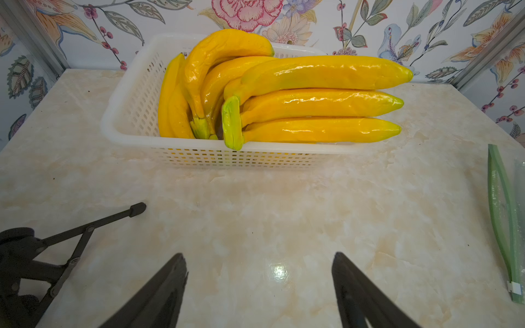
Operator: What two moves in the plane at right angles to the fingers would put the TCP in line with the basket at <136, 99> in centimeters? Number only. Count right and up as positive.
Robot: [-17.7, 4.1]
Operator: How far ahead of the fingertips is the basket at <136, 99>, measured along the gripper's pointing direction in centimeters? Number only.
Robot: 21.0
